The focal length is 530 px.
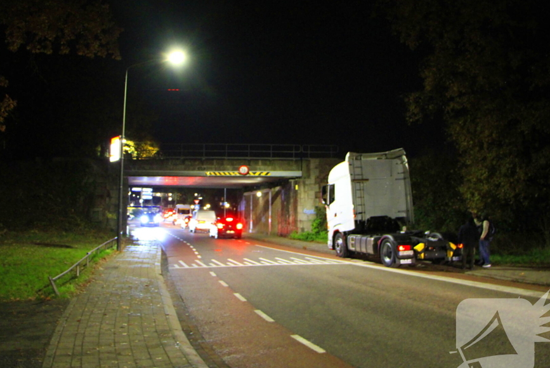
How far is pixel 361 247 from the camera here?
64.8ft

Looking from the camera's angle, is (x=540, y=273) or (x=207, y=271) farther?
(x=207, y=271)

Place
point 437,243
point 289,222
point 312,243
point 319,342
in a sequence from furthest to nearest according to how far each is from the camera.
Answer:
point 289,222 → point 312,243 → point 437,243 → point 319,342

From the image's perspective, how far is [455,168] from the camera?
81.1 ft

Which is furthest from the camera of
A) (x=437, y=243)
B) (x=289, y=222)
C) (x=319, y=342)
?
(x=289, y=222)

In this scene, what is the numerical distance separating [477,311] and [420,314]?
117 cm

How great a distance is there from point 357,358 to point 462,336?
79.8 inches

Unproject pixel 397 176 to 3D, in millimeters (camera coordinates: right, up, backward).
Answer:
(4763, 295, -20549)

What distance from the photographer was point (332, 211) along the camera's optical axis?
901 inches

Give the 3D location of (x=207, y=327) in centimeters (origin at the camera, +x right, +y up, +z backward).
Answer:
(-114, -243, -900)

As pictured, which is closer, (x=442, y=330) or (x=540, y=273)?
(x=442, y=330)

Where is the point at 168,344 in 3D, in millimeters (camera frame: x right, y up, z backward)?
(-1461, -2193, -7249)

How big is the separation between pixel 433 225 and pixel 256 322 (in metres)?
18.3

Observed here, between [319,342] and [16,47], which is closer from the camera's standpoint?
[319,342]

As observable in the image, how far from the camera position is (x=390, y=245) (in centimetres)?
1773

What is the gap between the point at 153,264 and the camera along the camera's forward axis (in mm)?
18459

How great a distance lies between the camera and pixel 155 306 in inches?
401

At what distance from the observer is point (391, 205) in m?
20.4

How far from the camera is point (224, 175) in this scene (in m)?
38.8

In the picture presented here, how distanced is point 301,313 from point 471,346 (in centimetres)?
344

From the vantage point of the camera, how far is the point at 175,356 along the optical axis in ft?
21.7

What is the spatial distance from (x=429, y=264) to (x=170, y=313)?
1227 cm

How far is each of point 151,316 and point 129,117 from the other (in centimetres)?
4381
